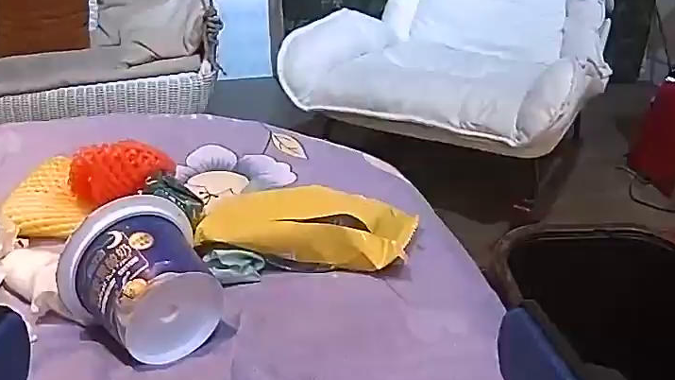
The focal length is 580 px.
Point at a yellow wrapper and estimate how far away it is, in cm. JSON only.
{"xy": [365, 234], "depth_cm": 36.8}
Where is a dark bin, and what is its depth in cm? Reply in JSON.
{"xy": [632, 302], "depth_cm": 46.0}
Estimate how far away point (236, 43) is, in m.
2.768
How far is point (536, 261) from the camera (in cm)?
46.8
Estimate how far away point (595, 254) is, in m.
0.465
